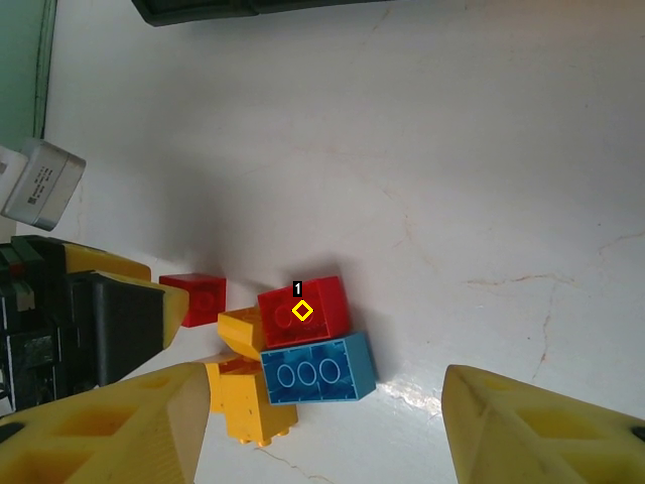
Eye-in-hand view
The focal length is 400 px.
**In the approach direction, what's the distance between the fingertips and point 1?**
11.2 centimeters from the fingertips.

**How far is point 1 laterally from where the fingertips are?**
I'd say 1.2 centimeters to the left.

